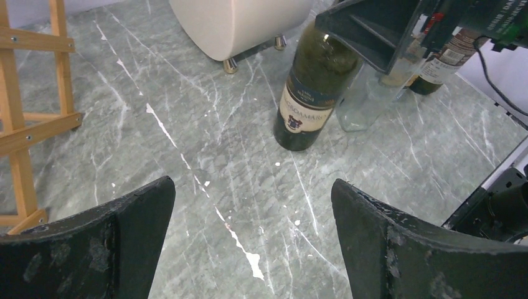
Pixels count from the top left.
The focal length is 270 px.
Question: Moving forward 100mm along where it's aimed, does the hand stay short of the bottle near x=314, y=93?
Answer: yep

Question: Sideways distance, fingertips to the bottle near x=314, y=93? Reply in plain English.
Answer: That's 64mm right.

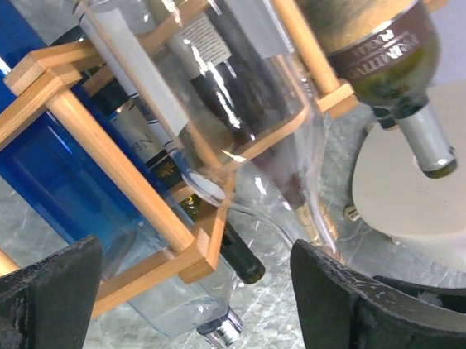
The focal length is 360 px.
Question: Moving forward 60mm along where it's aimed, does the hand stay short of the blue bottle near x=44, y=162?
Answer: yep

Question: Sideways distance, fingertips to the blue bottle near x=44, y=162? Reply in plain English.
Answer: That's 99mm left.

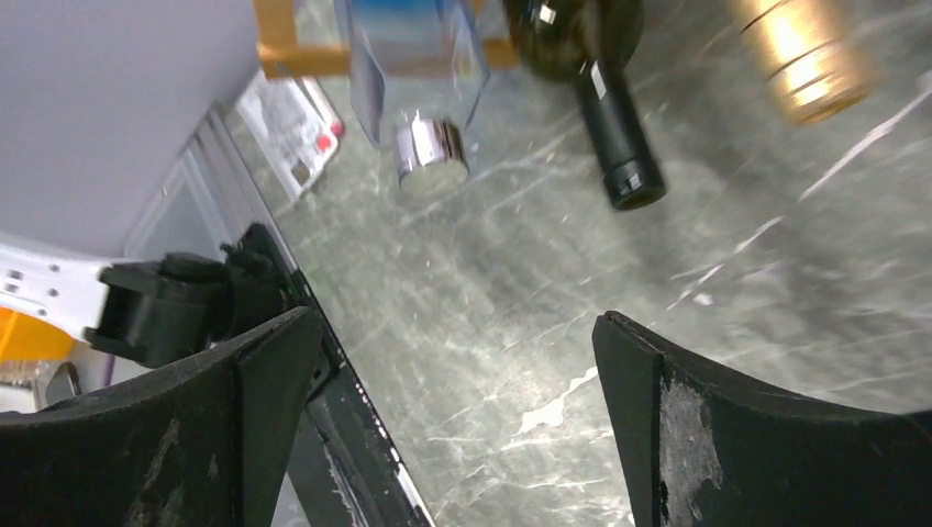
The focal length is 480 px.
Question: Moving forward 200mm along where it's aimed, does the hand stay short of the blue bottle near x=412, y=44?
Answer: nope

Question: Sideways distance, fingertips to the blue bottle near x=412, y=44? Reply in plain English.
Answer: That's 23mm left.

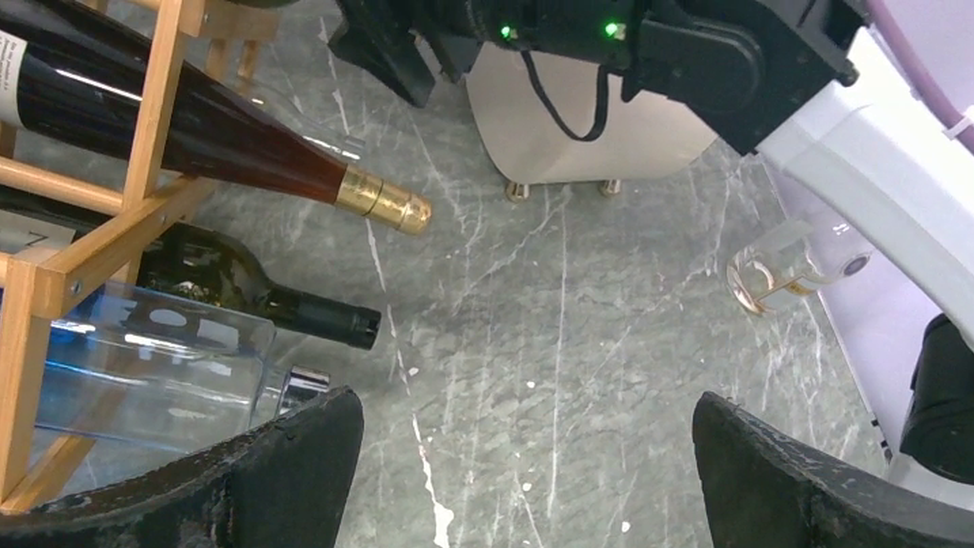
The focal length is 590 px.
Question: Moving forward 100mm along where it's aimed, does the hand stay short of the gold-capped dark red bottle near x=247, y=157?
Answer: yep

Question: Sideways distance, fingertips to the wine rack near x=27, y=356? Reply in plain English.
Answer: That's 192mm left.

